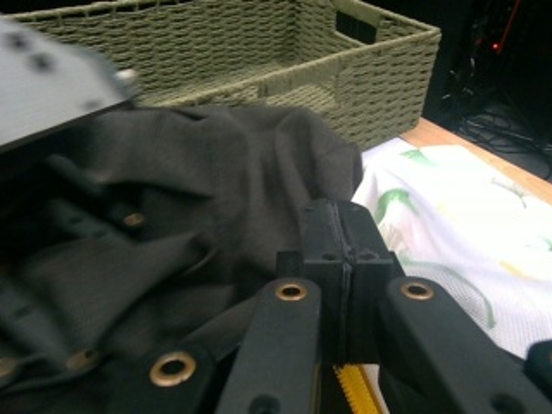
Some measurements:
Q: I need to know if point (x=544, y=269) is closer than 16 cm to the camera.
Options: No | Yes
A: No
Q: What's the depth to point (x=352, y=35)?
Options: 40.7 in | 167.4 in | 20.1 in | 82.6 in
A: 20.1 in
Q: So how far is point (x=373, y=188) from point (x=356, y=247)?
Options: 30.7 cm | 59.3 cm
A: 30.7 cm
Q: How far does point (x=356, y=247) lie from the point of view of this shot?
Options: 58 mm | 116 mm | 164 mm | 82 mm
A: 82 mm
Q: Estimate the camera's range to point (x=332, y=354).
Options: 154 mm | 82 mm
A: 82 mm
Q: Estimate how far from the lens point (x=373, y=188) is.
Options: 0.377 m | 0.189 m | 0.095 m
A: 0.377 m
